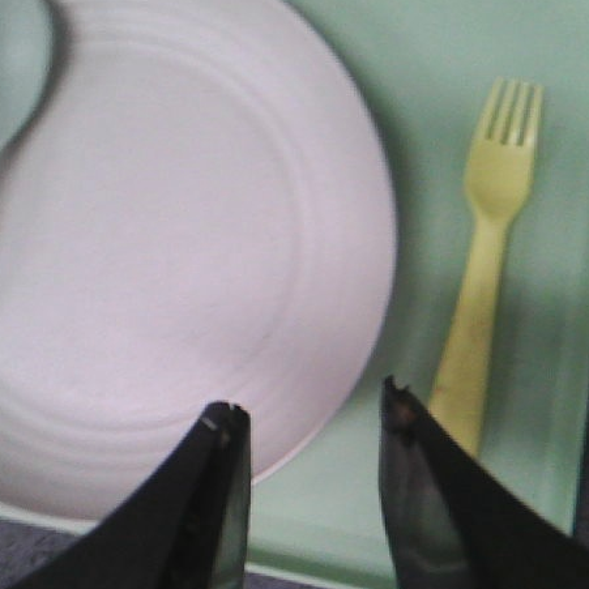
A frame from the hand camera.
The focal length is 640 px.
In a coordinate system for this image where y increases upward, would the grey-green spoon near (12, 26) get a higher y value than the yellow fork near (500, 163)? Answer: Yes
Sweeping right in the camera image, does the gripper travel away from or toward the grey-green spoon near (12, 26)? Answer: Away from
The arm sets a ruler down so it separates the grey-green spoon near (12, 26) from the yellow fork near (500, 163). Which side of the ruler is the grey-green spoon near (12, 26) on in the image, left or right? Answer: Left
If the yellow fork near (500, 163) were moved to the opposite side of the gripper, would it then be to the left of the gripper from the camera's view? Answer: Yes
